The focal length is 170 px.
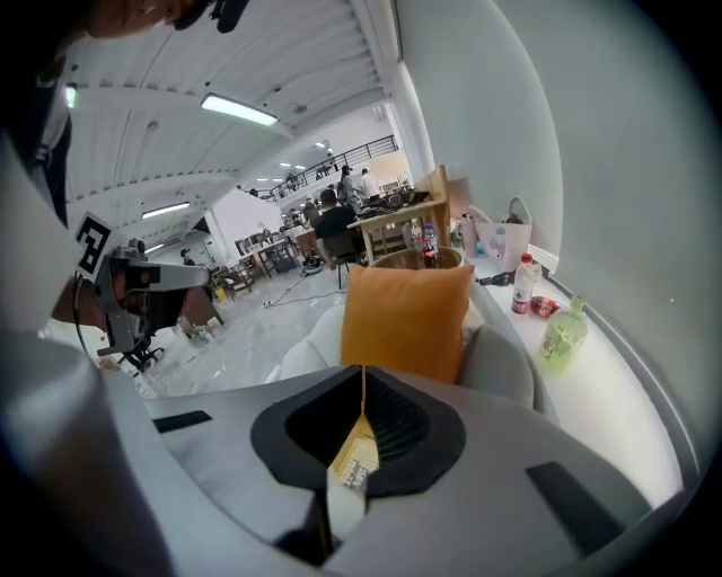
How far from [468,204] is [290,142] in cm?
350.6

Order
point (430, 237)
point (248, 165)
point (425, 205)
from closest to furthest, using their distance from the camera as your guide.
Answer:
point (430, 237) → point (425, 205) → point (248, 165)

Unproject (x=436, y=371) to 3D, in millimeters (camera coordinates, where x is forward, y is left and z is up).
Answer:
(367, -178, -217)

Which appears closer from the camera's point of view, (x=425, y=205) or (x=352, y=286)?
(x=352, y=286)

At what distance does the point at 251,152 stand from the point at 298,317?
368.3 centimetres

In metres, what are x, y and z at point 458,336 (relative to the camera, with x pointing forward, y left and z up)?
(0.378, -0.237, -0.135)

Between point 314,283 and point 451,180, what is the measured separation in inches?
87.25

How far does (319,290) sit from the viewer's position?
2284 mm

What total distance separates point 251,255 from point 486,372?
5292mm

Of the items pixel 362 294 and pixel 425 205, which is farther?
pixel 425 205

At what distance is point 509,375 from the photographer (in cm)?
29.4

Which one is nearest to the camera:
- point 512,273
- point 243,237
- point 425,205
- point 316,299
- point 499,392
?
point 499,392

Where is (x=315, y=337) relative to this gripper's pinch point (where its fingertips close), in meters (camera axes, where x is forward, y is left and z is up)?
(0.548, 0.182, -0.171)

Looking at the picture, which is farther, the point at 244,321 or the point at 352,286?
the point at 244,321

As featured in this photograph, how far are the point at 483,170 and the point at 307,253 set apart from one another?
132.68 inches

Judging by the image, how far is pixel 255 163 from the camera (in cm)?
302.8

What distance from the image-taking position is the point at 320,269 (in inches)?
123.34

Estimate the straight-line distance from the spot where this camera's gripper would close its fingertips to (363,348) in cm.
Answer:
37.2

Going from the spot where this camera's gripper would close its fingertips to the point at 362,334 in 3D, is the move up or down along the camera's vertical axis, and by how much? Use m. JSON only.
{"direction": "down", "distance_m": 0.094}

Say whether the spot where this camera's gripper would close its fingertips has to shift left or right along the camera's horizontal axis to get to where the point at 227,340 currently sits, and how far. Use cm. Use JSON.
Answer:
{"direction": "left", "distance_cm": 167.6}

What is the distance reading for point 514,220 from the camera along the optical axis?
663 mm

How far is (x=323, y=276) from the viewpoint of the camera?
2758 millimetres

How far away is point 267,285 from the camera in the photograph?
11.326 feet

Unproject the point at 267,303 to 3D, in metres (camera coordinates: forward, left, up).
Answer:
(2.345, 1.404, -0.326)

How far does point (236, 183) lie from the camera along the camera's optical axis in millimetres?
3310

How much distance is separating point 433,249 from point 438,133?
1279mm

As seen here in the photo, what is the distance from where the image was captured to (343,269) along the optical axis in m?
2.731
